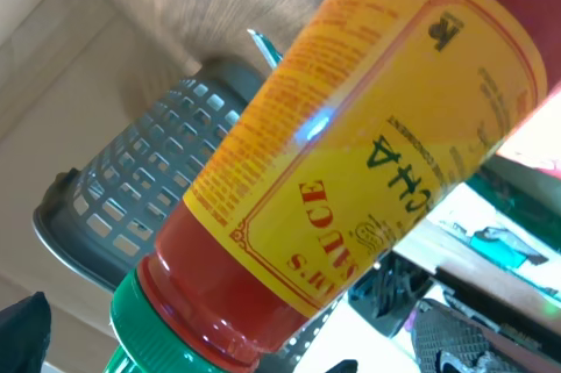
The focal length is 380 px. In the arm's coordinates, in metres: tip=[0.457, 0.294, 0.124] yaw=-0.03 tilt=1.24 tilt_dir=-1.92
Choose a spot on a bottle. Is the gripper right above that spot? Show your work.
Bottle: pixel (243, 287)
Going straight down, the gripper lands at: (230, 315)
Offset right in the picture ≈ -0.003 m
Offset up in the picture ≈ 0.005 m
Picture right, in the arm's axes = (cos(yaw), sin(yaw)) = (cos(-0.03), sin(-0.03)) = (1.000, -0.030)
Picture up, in the arm's axes = (-sin(yaw), cos(yaw)) = (0.030, 1.000)
Move = offset right × picture right + offset up × picture up = -0.003 × (1.000, -0.030) + 0.005 × (0.030, 1.000) = (-0.003, 0.005) m
Target = tip + move = (0.457, 0.294) + (-0.003, 0.005) = (0.454, 0.299) m
Distance to move = √((-0.003)² + 0.005²) = 0.006 m
Lined up (within 0.02 m)? 0.006 < 0.02, so yes
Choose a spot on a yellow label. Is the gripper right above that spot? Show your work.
Yellow label: pixel (404, 85)
Going straight down, the gripper lands at: (230, 315)
Offset right in the picture ≈ -0.009 m, ignoring height (the point only appears right of the landing spot because of the viewpoint)
Offset up in the picture ≈ 0.014 m
Picture right, in the arm's axes = (cos(yaw), sin(yaw)) = (cos(-0.03), sin(-0.03)) = (1.000, -0.030)
Picture up, in the arm's axes = (-sin(yaw), cos(yaw)) = (0.030, 1.000)
Move = offset right × picture right + offset up × picture up = -0.009 × (1.000, -0.030) + 0.014 × (0.030, 1.000) = (-0.009, 0.014) m
Target = tip + move = (0.457, 0.294) + (-0.009, 0.014) = (0.448, 0.308) m
Distance to move = √((-0.009)² + 0.014²) = 0.017 m
Lined up (within 0.02 m)? 0.017 < 0.02, so yes
